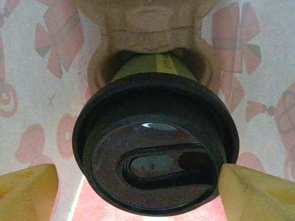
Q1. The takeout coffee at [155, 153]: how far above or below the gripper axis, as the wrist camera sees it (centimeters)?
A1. Up 0.8 centimetres.

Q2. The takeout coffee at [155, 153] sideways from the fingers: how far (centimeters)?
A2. Right 0.8 centimetres.

